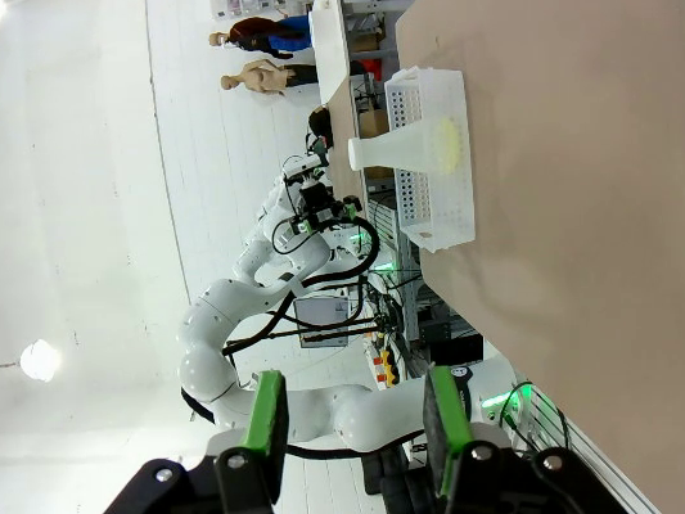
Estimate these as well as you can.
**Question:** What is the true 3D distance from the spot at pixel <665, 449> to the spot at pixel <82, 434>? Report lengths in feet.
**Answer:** 16.0

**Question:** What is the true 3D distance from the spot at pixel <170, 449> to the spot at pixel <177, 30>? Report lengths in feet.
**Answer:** 12.8

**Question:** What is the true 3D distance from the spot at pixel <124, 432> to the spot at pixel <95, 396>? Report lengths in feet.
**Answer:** 2.6

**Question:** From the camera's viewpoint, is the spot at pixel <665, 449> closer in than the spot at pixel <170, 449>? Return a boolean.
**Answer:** true

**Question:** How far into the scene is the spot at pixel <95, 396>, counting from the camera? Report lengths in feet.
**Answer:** 14.7

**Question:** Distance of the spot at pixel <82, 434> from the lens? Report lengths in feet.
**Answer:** 12.9

